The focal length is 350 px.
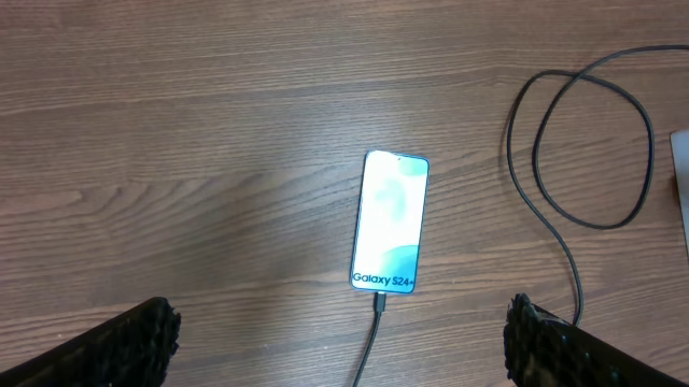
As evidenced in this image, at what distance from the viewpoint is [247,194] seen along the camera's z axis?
0.386 metres

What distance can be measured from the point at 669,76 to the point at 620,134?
0.111 metres

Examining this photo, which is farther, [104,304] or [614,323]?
[614,323]

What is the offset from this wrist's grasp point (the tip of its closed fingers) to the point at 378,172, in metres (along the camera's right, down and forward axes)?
(0.038, -0.058, 0.304)

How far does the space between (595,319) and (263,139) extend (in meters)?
0.472

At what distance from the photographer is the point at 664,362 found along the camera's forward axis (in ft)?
1.501

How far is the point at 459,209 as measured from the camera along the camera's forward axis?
0.421 m

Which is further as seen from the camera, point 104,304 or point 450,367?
point 450,367

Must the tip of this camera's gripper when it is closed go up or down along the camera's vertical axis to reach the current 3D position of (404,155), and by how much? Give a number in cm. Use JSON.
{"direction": "up", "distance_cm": 7.8}

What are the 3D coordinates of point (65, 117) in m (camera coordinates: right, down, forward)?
(-0.293, -0.080, 0.362)

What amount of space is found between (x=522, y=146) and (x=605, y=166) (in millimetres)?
121

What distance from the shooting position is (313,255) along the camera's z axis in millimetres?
395

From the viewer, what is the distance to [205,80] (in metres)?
0.383

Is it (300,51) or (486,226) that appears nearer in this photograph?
(300,51)

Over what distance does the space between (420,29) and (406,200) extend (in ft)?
0.682

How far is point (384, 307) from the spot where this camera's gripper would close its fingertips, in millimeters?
327

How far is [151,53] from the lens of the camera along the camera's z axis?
376 mm

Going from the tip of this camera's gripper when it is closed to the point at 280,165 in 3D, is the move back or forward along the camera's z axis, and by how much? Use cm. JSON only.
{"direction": "forward", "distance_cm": 29.7}

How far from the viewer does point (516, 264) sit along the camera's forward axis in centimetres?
43.0

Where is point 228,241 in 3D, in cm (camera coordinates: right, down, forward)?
(-12.7, 5.2, 38.2)

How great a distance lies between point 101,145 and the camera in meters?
0.366

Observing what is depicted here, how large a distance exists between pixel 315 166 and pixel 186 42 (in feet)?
0.641

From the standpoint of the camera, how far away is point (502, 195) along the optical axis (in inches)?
16.92

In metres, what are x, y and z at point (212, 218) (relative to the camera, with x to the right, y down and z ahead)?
(-0.145, 0.027, 0.380)

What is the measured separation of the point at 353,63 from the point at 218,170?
0.197 metres
